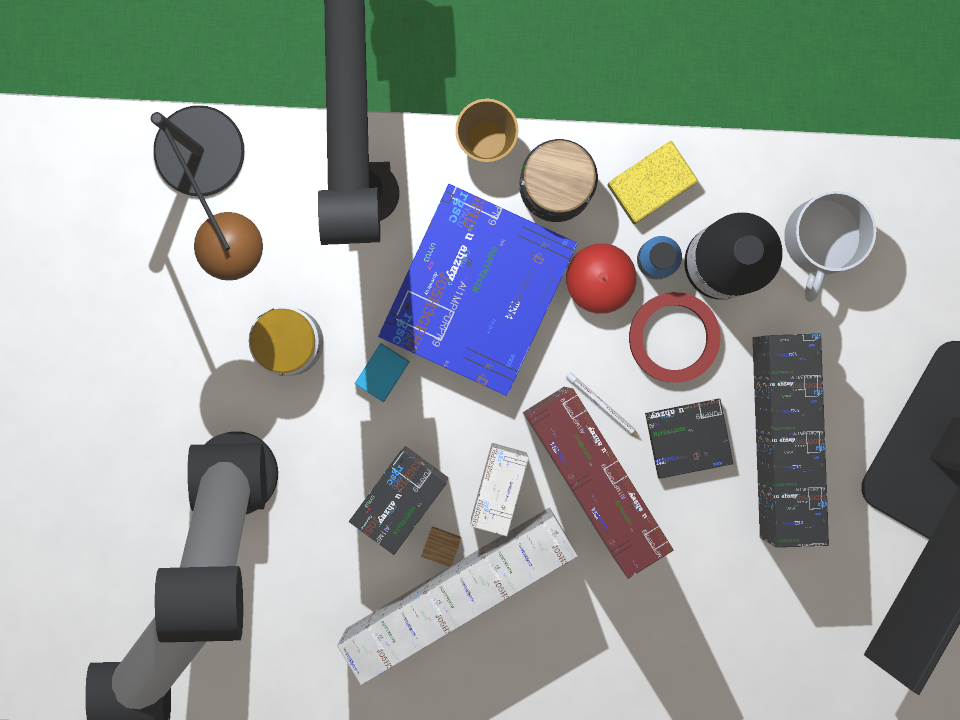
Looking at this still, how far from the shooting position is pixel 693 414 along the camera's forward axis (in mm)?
2935

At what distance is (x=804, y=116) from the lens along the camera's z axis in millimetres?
3839

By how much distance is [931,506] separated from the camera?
295.4cm

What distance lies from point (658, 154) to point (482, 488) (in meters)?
0.453

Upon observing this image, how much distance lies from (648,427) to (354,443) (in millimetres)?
344

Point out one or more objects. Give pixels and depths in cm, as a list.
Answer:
- cup (486, 130): 296.2 cm
- jar (558, 180): 282.3 cm

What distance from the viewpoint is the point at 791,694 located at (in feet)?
9.721

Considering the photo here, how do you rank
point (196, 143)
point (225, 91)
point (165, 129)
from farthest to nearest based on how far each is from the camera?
point (225, 91), point (196, 143), point (165, 129)

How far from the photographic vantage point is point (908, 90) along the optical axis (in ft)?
12.595

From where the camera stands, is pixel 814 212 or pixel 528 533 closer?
pixel 528 533

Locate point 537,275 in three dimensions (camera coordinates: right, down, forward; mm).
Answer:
(66, -97, 2904)

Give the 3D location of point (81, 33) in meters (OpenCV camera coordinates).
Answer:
(-0.605, -0.496, 3.841)

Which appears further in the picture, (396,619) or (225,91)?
(225,91)

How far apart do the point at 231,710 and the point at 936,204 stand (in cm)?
101.7

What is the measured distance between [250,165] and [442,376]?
335 mm

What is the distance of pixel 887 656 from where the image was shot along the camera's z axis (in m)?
2.719

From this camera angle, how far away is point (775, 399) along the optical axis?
2798mm

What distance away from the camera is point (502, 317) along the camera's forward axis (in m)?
2.904
